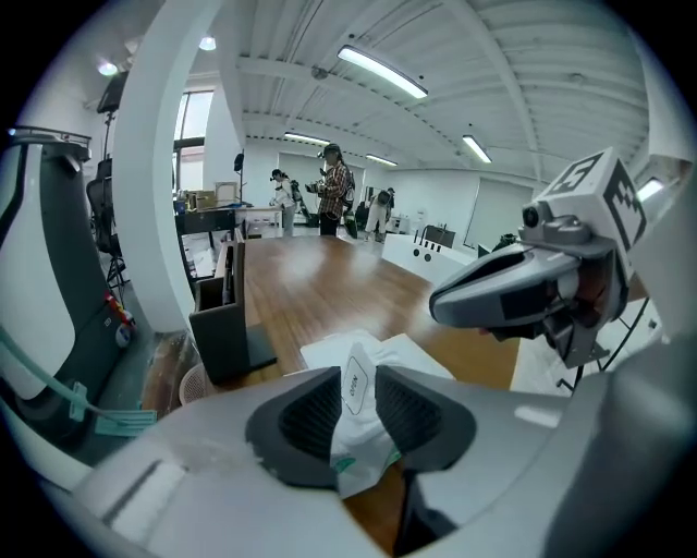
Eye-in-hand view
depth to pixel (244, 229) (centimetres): 187
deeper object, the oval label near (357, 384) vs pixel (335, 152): pixel (335, 152)
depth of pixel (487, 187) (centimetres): 325
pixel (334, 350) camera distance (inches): 7
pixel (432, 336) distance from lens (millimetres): 281
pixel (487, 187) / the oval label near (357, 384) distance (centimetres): 540
